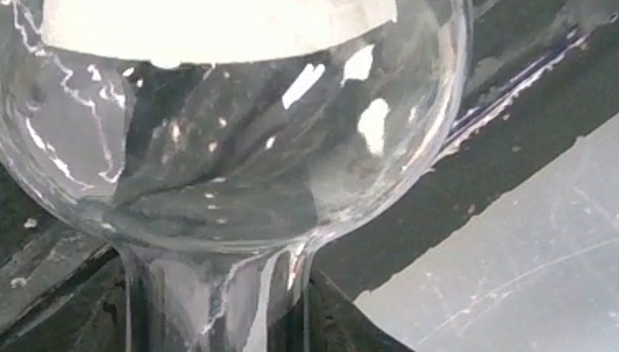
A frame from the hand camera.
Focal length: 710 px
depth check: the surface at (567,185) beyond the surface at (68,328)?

yes

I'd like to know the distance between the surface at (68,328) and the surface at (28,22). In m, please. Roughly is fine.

0.05

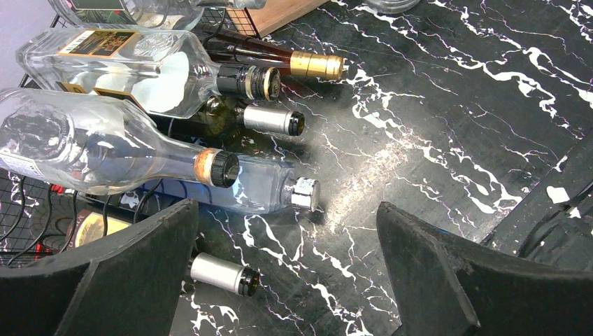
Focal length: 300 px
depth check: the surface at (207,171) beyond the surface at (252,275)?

no

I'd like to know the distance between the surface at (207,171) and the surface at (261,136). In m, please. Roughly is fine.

0.20

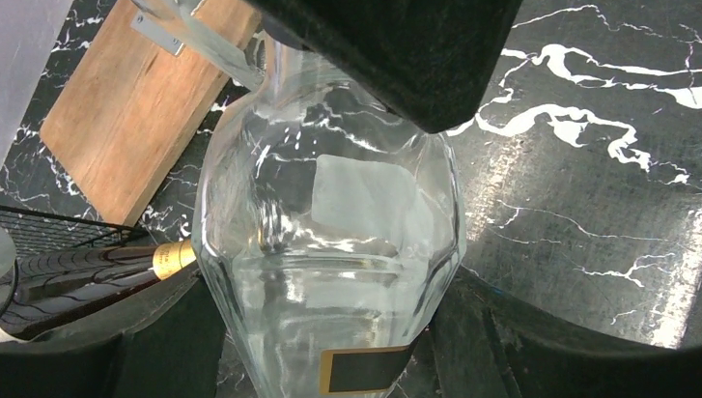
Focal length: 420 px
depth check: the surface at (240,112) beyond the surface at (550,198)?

no

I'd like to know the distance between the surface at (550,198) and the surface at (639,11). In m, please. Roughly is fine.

0.12

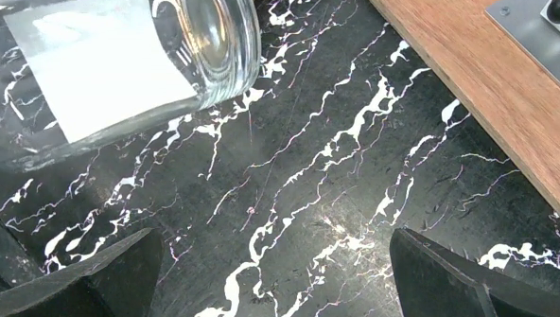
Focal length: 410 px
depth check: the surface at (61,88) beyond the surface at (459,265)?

yes

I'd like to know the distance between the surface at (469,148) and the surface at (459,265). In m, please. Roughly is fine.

0.26

